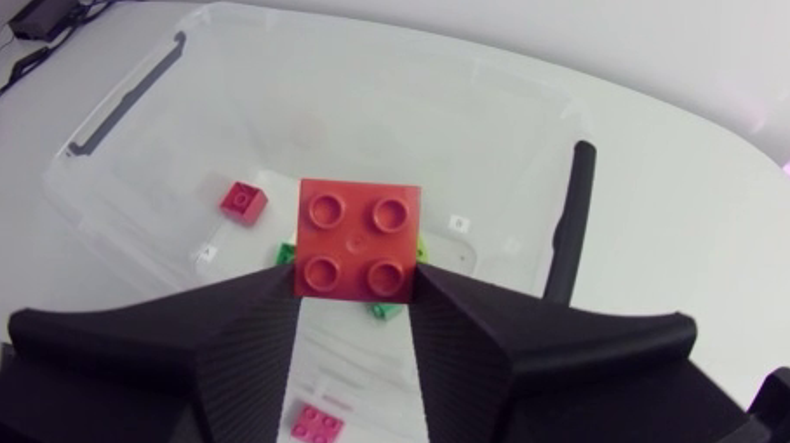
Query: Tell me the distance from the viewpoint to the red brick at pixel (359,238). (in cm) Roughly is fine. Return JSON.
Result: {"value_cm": 10}
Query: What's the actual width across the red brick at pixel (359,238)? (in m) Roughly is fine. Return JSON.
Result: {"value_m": 0.03}
